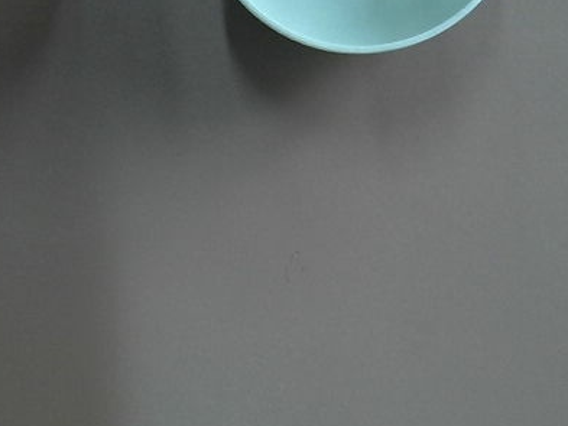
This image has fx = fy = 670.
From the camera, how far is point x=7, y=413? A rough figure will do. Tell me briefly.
Estimated at 34 cm.
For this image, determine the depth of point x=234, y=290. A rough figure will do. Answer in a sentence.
I'd estimate 34 cm.
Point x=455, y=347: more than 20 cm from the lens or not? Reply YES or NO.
YES
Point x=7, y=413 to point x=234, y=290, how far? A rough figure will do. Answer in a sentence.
I get 13 cm.
